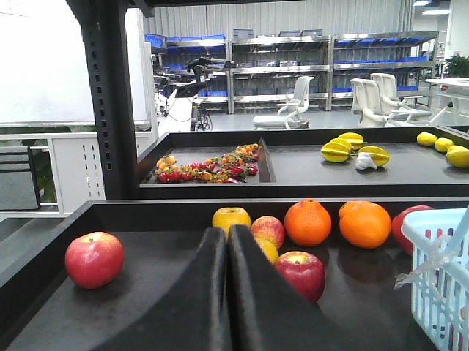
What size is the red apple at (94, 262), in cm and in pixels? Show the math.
Physical span ≈ 9.3 cm
Edges: (94, 232), (94, 288)
Span in pixels = 288 - 232 = 56 px
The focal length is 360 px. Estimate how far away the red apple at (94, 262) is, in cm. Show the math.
Distance = focal length × physical span / span in pixels = 360 × 9.3 / 56 = 59.8 cm
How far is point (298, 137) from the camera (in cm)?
160.0
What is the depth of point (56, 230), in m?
0.695
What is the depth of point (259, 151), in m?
1.428
